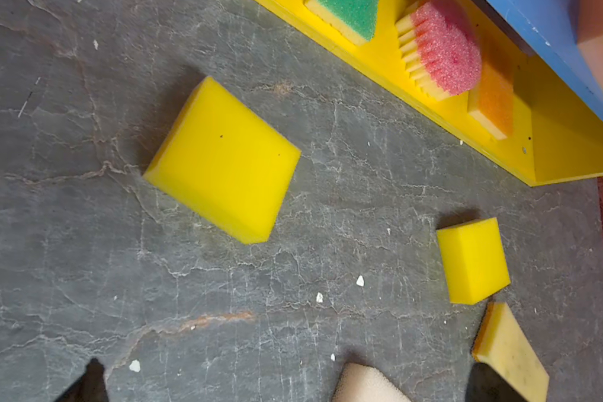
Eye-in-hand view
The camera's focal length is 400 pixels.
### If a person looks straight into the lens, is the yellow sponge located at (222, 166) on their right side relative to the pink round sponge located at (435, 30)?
yes

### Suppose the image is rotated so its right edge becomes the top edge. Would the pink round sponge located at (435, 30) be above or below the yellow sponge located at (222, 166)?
above

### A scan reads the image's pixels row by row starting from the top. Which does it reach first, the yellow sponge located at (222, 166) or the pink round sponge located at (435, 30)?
the pink round sponge

